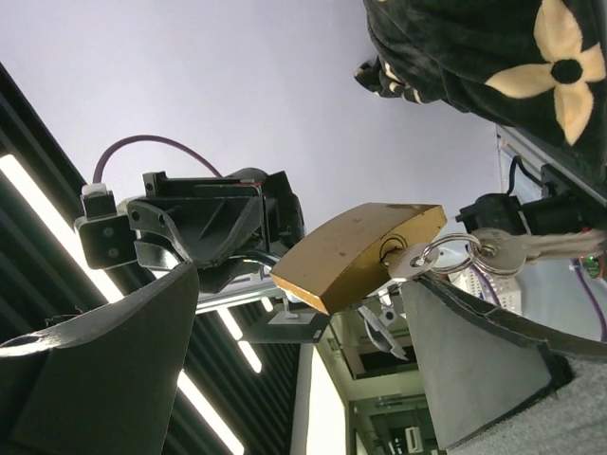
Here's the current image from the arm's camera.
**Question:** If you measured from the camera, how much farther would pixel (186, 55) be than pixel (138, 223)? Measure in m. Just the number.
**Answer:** 0.452

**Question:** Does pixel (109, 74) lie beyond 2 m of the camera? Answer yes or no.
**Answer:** no

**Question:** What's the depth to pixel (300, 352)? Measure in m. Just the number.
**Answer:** 4.984

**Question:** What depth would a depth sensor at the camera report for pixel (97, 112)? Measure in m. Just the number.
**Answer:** 0.789

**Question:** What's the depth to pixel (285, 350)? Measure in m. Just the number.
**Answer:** 4.512

